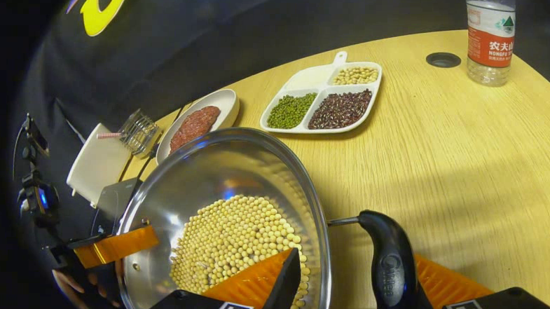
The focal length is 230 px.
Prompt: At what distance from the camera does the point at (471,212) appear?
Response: It's 114 millimetres away.

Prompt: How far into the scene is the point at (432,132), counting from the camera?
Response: I'd estimate 179 millimetres.

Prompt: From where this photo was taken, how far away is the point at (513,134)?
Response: Around 121 millimetres.

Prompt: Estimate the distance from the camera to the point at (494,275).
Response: Somewhere near 75 millimetres.

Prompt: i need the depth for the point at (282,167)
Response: It's roughly 178 millimetres from the lens.

